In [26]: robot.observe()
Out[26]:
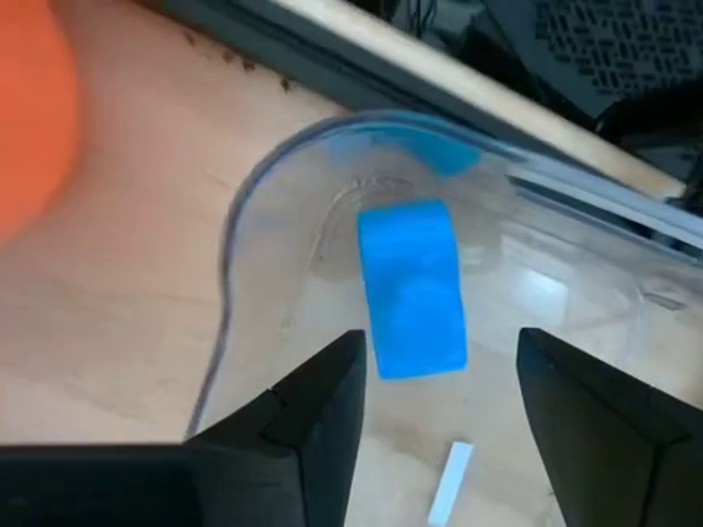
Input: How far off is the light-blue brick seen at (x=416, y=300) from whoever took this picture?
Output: The picture puts the light-blue brick seen at (x=416, y=300) at a depth of 137 mm.
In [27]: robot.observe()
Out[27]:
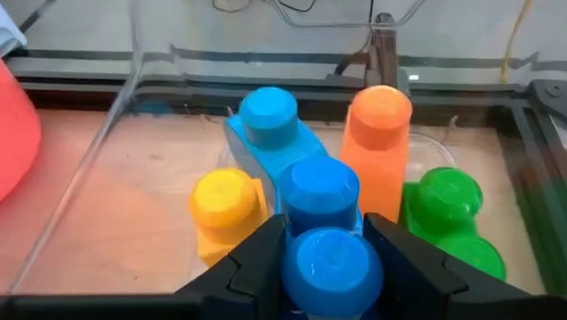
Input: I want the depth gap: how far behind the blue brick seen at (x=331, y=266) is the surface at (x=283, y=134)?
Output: The range offset of the surface at (x=283, y=134) beyond the blue brick seen at (x=331, y=266) is 70 mm.
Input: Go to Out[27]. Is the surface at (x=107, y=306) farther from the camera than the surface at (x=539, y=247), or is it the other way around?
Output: As for the surface at (x=107, y=306) and the surface at (x=539, y=247), the farther away is the surface at (x=539, y=247).
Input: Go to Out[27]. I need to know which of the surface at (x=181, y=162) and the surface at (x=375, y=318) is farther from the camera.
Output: Of the surface at (x=181, y=162) and the surface at (x=375, y=318), the one sitting further away is the surface at (x=181, y=162).
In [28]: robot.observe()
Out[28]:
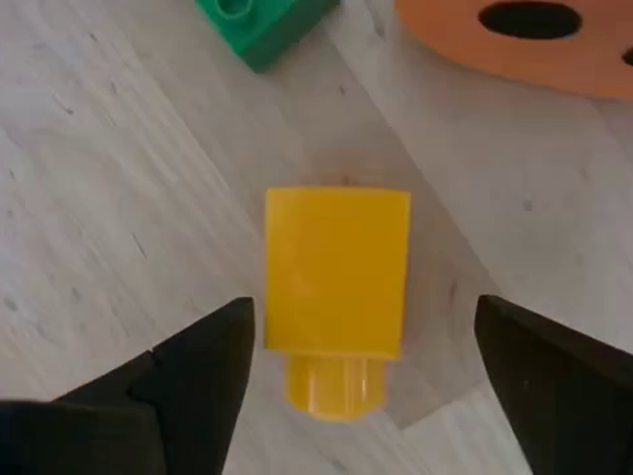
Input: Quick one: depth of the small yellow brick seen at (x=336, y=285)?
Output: The camera is separated from the small yellow brick seen at (x=336, y=285) by 96 mm.
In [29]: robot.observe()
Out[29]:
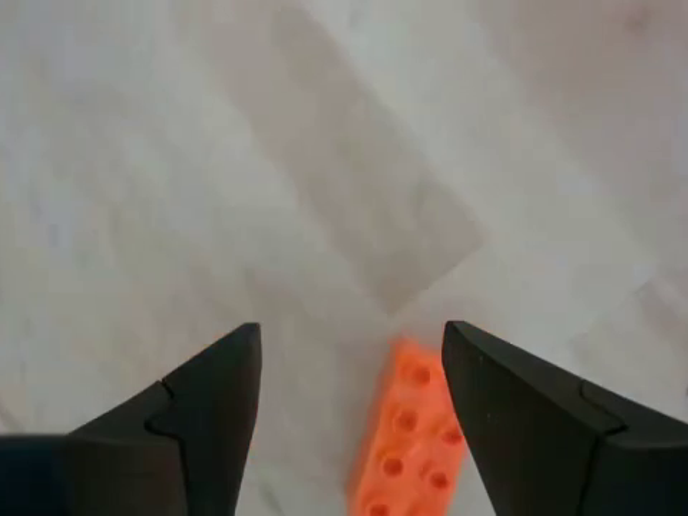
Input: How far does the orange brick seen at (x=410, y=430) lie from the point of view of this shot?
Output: In this image, the depth of the orange brick seen at (x=410, y=430) is roughly 166 mm.
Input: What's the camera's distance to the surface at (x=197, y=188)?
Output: Measured from the camera, the surface at (x=197, y=188) is 171 mm away.
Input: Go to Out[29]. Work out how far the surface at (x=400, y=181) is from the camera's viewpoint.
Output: The camera is separated from the surface at (x=400, y=181) by 179 mm.
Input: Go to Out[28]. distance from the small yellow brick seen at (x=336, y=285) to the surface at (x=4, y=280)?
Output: The real-world distance between the small yellow brick seen at (x=336, y=285) and the surface at (x=4, y=280) is approximately 114 mm.
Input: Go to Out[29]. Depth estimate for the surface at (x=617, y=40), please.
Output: By my estimate, the surface at (x=617, y=40) is 187 mm from the camera.
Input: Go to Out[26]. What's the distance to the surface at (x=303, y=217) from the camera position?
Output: The estimated depth of the surface at (x=303, y=217) from the camera is 189 mm.
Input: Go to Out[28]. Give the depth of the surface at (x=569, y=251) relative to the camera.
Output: By my estimate, the surface at (x=569, y=251) is 114 mm from the camera.
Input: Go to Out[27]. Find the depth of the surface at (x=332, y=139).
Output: Seen from the camera, the surface at (x=332, y=139) lies at a depth of 206 mm.
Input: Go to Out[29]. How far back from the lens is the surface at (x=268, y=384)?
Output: The estimated depth of the surface at (x=268, y=384) from the camera is 173 mm.
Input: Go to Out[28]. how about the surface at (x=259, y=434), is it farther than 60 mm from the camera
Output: yes
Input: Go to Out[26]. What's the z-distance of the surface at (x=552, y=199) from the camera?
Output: Seen from the camera, the surface at (x=552, y=199) lies at a depth of 173 mm.
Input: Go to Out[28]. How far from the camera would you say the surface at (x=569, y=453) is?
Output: Measured from the camera, the surface at (x=569, y=453) is 70 mm away.
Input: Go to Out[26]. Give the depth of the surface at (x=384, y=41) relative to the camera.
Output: The range from the camera to the surface at (x=384, y=41) is 153 mm.
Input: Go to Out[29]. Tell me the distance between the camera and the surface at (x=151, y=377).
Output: From where the picture was taken, the surface at (x=151, y=377) is about 169 mm away.
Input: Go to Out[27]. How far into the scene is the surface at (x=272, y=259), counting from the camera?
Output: In camera coordinates, the surface at (x=272, y=259) has a depth of 73 mm.
